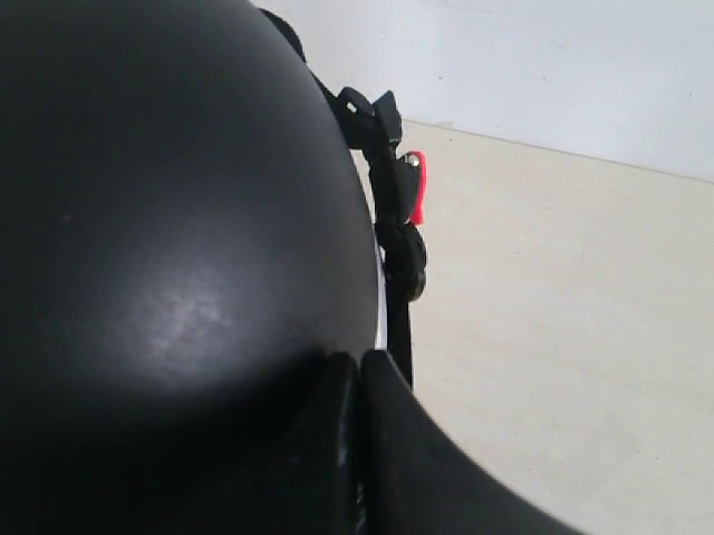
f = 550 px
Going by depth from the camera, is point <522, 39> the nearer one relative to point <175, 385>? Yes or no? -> No.
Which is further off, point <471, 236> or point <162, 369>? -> Point <471, 236>.
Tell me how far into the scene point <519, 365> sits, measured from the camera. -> ~487 mm.
